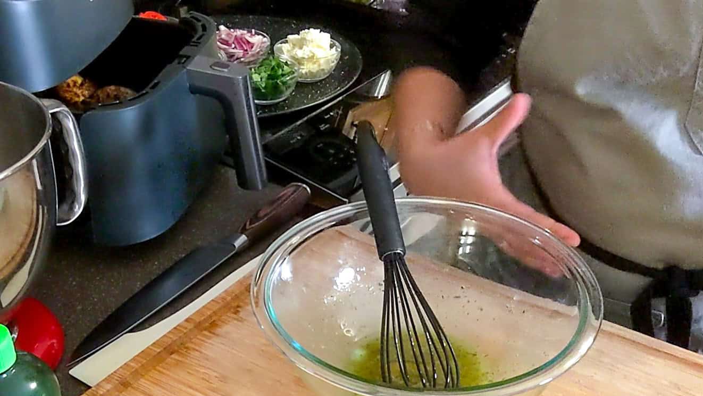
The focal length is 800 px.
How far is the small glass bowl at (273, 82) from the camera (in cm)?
93.7
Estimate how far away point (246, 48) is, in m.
0.972
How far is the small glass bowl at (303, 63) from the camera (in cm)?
97.5
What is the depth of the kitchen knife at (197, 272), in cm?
65.5
